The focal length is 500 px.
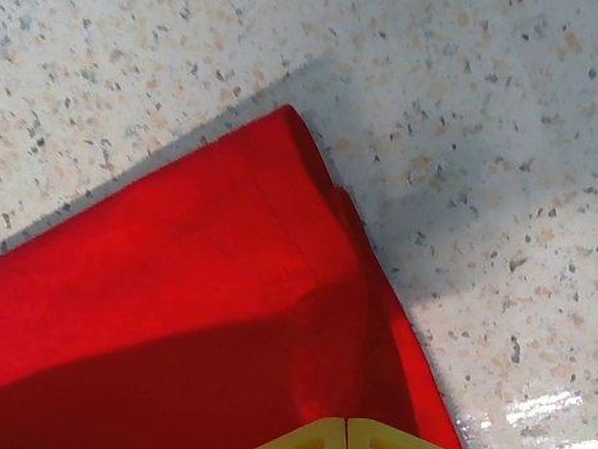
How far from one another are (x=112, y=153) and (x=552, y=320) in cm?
13.3

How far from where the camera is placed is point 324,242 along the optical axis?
0.131 metres

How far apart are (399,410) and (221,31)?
114 millimetres

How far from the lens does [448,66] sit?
0.127 meters

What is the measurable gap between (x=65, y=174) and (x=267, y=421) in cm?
9.5

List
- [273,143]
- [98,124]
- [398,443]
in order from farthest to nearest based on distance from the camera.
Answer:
[98,124] → [273,143] → [398,443]

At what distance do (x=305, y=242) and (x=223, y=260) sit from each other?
0.024 m

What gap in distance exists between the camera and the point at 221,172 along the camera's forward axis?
0.135 meters

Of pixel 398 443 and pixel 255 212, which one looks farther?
pixel 255 212

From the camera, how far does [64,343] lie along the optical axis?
0.152 metres

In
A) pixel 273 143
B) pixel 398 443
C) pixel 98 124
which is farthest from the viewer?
pixel 98 124

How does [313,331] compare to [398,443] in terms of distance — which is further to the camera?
[313,331]

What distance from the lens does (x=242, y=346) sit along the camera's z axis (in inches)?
5.55

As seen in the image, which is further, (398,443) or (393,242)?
(393,242)

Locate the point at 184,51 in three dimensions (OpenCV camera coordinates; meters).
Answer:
(-0.031, -0.047, 0.143)

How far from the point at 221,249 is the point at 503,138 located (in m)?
0.080

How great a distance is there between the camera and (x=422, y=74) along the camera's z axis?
0.423 ft

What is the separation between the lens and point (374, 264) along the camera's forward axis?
0.441ft

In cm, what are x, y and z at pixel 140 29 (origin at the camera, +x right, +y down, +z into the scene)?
(-4.4, -5.4, 14.6)

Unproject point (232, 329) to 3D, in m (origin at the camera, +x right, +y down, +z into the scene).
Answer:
(-0.019, 0.030, 0.141)

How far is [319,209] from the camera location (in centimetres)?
13.0

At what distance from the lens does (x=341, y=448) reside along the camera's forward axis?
74 mm
